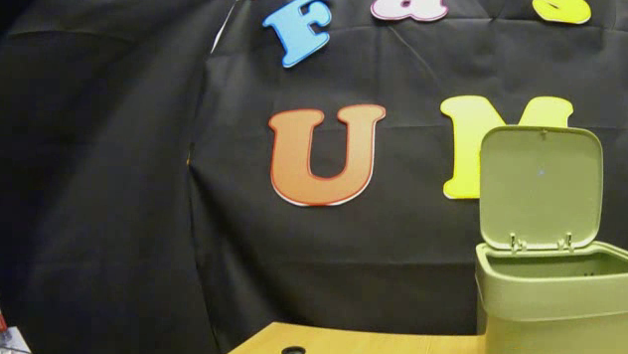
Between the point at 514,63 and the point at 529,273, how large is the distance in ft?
2.290

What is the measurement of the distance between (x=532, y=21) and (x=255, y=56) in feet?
2.832

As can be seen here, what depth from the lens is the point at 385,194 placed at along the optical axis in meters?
0.755

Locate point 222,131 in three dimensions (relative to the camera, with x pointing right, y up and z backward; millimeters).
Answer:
(-291, 165, -956)

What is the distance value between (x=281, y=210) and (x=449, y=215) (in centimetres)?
42.7

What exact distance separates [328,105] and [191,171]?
469mm

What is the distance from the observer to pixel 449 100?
76.6 centimetres

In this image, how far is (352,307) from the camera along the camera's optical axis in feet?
2.418

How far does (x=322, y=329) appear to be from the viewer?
0.719m

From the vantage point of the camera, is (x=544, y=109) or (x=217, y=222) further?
(x=217, y=222)

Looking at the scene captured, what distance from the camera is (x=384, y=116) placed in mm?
810

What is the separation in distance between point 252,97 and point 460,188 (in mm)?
674

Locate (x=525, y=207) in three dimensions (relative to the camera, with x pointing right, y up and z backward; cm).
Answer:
(28.8, -3.9, -36.7)

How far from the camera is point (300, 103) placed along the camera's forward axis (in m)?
0.900

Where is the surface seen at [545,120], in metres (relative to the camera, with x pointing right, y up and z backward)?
(0.582, 0.204, -0.671)

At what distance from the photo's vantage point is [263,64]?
97.1cm

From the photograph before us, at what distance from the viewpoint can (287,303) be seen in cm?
80.9

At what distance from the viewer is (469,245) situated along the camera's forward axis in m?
0.657

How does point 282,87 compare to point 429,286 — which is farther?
point 282,87

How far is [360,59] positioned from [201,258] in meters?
0.789
